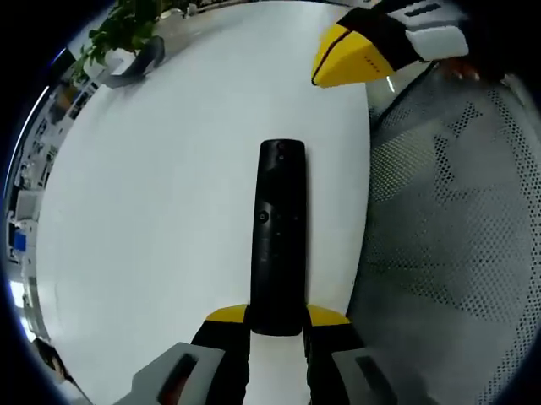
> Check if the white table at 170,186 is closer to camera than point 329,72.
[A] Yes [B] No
[B] No
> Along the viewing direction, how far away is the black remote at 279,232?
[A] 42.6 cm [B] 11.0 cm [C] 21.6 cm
[B] 11.0 cm
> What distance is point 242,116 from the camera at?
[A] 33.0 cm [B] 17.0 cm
[B] 17.0 cm
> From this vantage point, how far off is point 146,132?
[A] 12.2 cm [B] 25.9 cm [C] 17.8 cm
[C] 17.8 cm
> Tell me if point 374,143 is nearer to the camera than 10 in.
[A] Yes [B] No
[A] Yes
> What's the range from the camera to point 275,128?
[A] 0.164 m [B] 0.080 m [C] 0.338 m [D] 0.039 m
[A] 0.164 m
